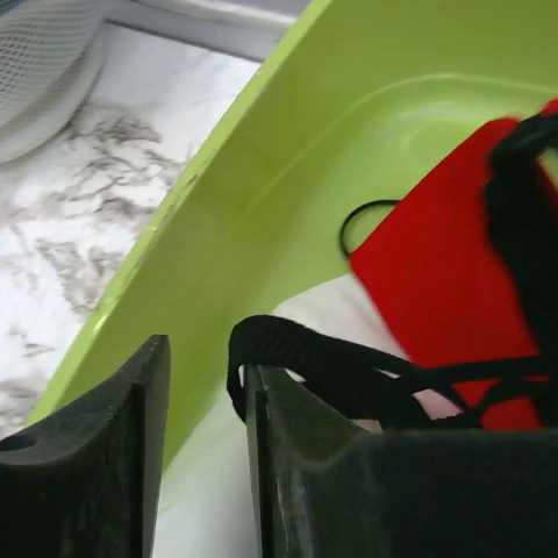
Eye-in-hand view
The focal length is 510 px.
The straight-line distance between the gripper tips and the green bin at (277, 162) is 11.8 centimeters.
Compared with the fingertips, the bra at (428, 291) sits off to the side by 9.2 centimeters to the right.
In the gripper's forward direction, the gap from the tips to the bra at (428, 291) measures 4.9 centimeters.
